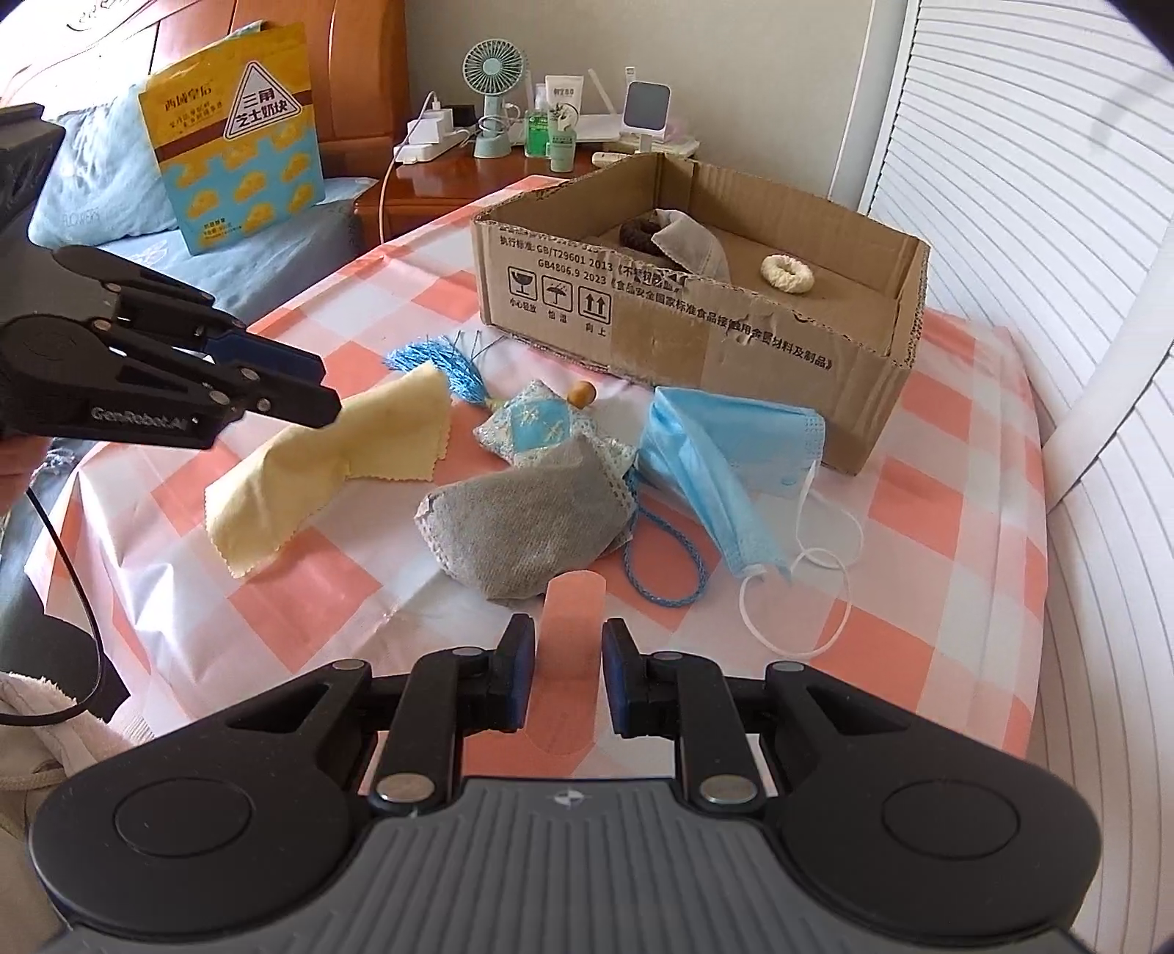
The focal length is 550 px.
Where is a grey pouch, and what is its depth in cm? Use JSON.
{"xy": [515, 528], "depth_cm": 22.0}
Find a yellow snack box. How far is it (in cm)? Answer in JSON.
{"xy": [230, 114], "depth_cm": 48.7}
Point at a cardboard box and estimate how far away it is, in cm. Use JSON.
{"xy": [833, 349], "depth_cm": 21.8}
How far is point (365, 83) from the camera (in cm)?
64.7
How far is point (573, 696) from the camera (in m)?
0.137
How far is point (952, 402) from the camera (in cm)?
31.2
